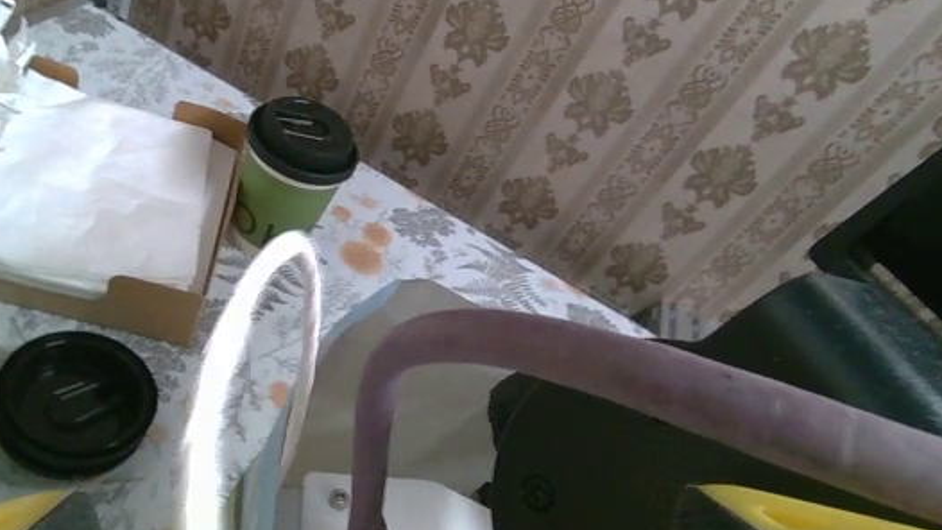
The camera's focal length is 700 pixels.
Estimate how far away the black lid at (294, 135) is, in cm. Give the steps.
Actual size: about 8.7 cm
Edge pixels: (251, 114), (356, 166)
Size in pixels = sqrt((356 - 251)^2 + (166 - 114)^2) = 117 px
Distance = focal length * actual size / size in pixels = 700 * 8.7 / 117 = 52.1 cm
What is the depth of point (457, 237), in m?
0.715
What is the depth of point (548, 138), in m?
0.727
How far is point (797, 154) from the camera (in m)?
0.652
